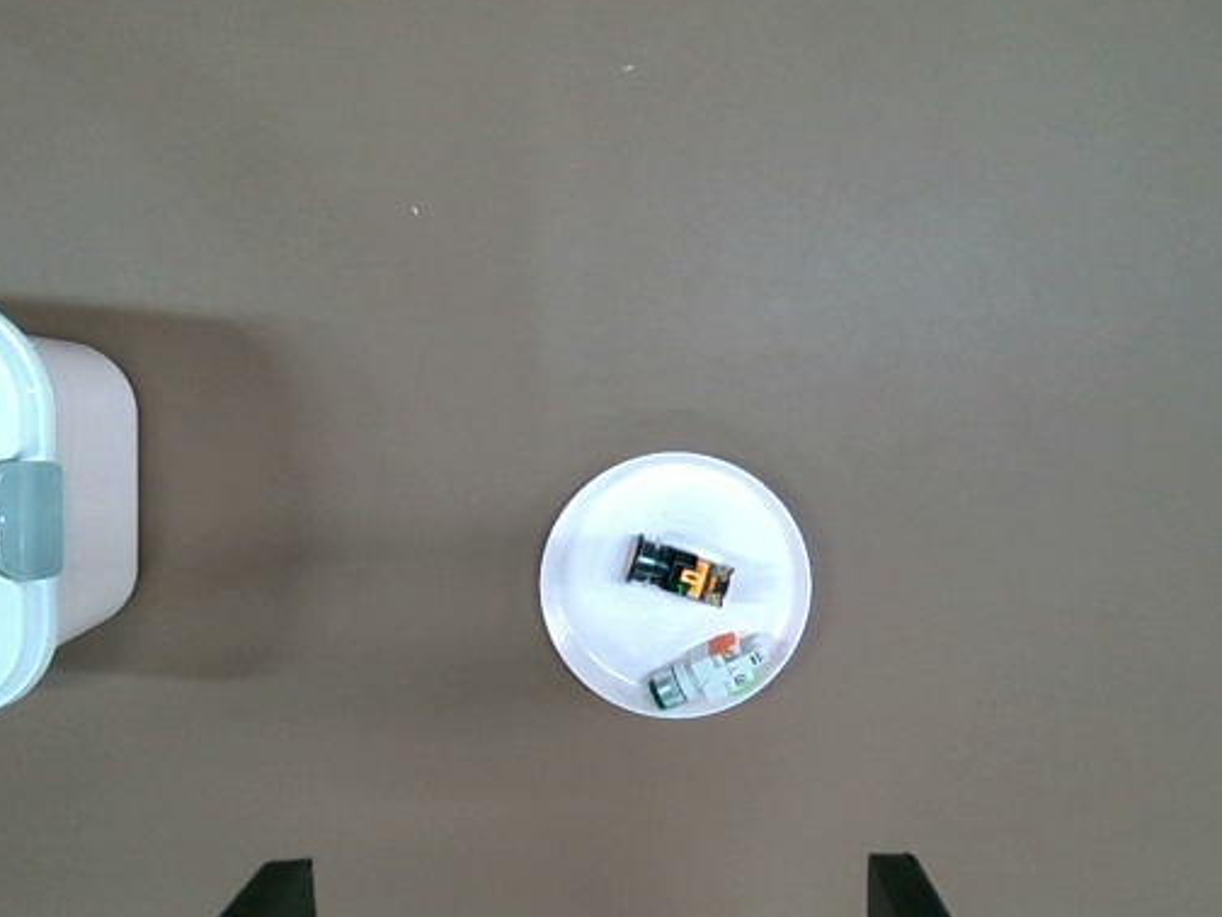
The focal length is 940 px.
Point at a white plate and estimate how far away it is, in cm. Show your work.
Position in the image: (617, 631)
Endpoints: (541, 585), (811, 585)
Span in pixels = 811 - 541 = 270 px
Real span ~ 18.6 cm
Depth = focal length * real span / span in pixels = 940 * 18.6 / 270 = 64.8 cm
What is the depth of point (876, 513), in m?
0.65
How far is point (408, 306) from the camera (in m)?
0.64
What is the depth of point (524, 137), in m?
0.62
